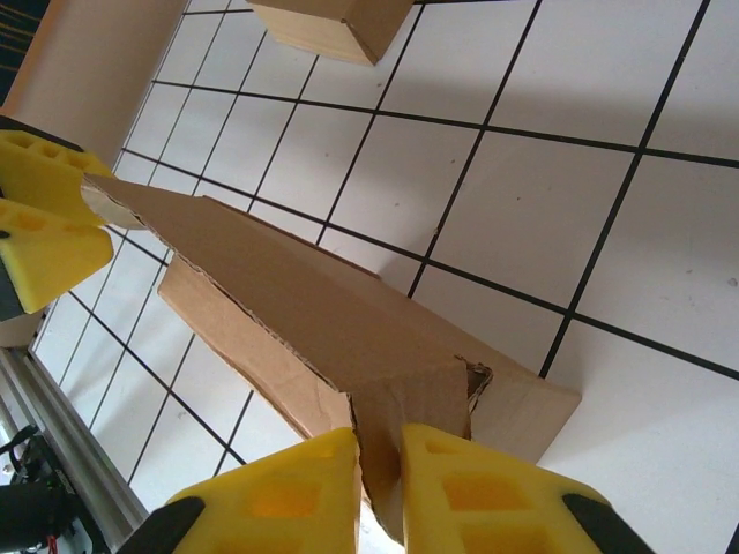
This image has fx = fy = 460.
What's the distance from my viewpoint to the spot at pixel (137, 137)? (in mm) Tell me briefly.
Close to 595 millimeters.
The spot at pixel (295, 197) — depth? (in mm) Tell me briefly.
Close to 400 millimeters.
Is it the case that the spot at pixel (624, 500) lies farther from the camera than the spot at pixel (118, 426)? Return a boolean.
False
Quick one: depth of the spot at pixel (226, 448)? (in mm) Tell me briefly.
Maybe 372 millimeters.
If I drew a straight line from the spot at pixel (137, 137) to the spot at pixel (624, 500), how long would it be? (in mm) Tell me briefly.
Somewhere around 641 millimeters.
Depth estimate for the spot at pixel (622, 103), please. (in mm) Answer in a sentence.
That's 265 millimeters.
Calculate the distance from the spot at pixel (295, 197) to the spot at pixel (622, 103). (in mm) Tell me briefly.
roughly 255 millimeters
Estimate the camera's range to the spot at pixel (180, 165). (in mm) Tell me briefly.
Depth: 520 millimeters.
